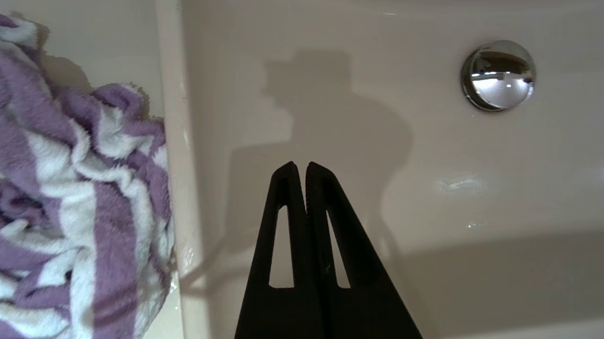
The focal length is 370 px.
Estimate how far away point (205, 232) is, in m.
0.221
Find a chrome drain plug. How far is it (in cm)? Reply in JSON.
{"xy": [497, 75], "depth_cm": 33.3}
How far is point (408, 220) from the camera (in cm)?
32.8
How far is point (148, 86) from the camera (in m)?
0.272
